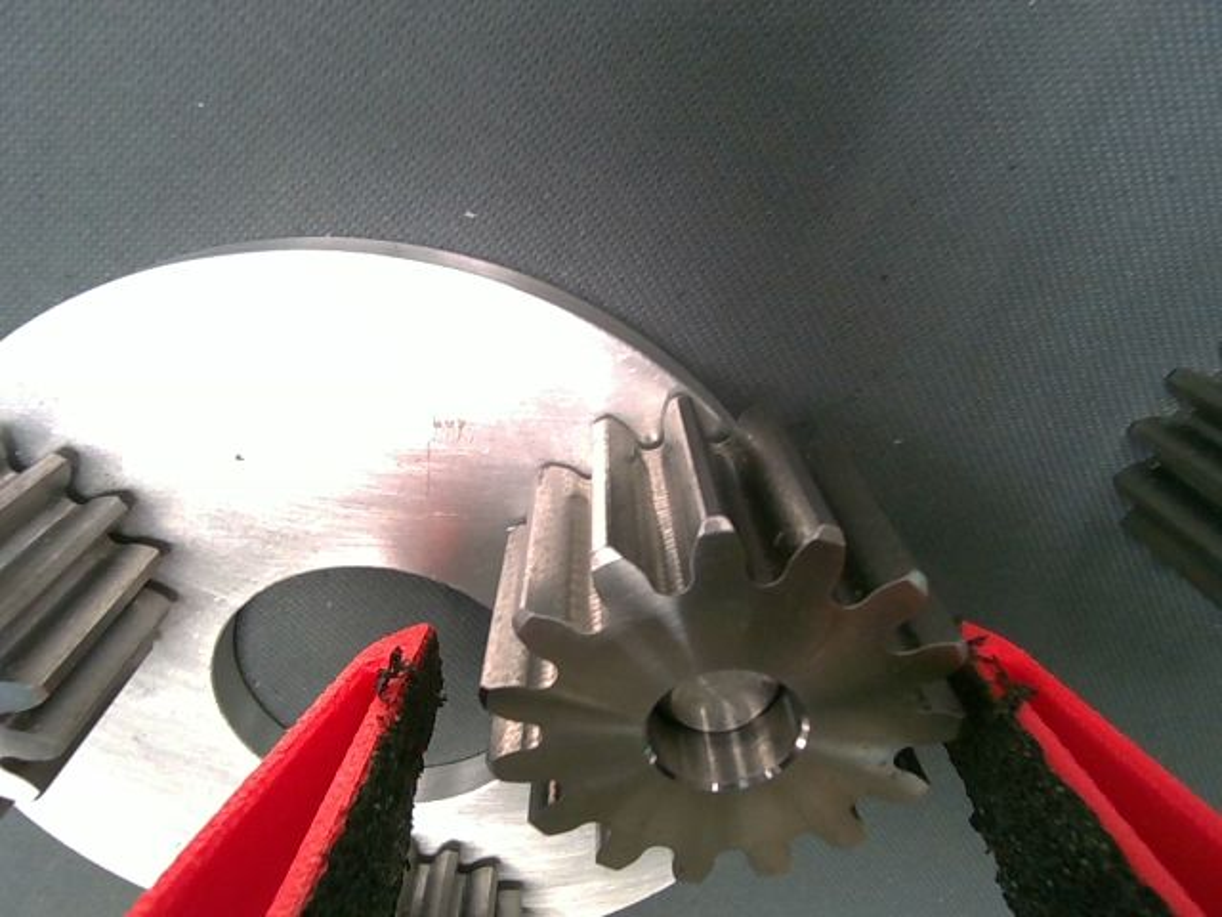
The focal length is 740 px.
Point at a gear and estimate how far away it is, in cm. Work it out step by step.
Location: (795, 717)
Endpoints: (535, 504), (861, 835)
Size in pixels = sqrt((861 - 535)^2 + (835 - 504)^2) = 465 px
Actual size ≈ 5.4 cm
Distance = focal length * actual size / size in pixels = 740 * 5.4 / 465 = 8.6 cm
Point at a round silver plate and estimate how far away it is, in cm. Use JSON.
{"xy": [302, 405], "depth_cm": 9.3}
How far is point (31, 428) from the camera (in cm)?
9.3
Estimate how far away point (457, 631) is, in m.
0.118
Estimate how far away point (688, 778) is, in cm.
8.1
